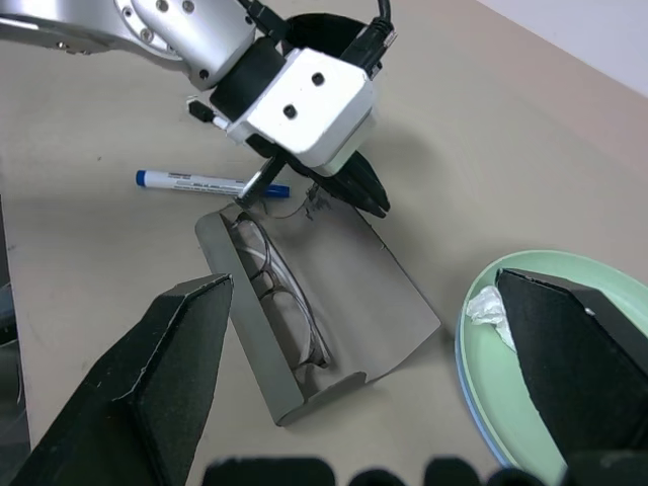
Question: Using depth, how far is the grey case at <380, 267> from point <552, 392>? (Unit: inches) Digits only.
Answer: 8.4

Question: Using depth, how far is point <398, 141> from point <294, 441>? (Unit: inches) Digits only.
Answer: 11.8

Question: Using depth, how far is point <287, 128> from point <560, 431>? (Unit: inches) Digits only.
Answer: 5.6

